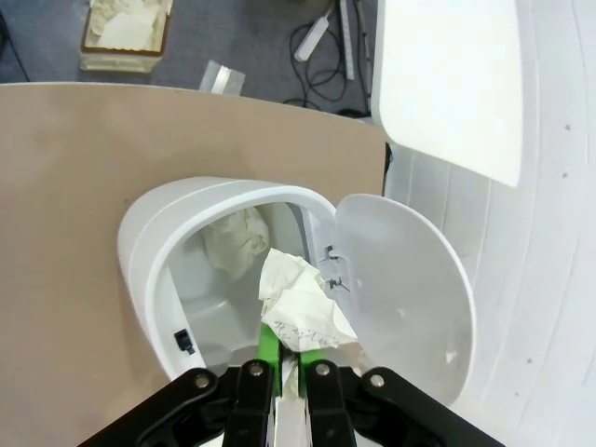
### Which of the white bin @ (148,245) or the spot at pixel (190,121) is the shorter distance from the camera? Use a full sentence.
Looking at the white bin @ (148,245) and the spot at pixel (190,121), what sits nearer the lens is the white bin @ (148,245).

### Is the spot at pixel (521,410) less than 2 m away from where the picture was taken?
Yes.

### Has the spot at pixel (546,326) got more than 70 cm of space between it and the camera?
Yes.

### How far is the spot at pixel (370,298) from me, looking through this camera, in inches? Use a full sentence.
The distance from the camera to the spot at pixel (370,298) is 7.5 in.

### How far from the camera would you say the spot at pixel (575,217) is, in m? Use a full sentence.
Along the camera's viewing axis, the spot at pixel (575,217) is 0.936 m out.

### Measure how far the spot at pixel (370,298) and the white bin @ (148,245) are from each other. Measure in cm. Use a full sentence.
The Euclidean distance from the spot at pixel (370,298) to the white bin @ (148,245) measures 12.5 cm.

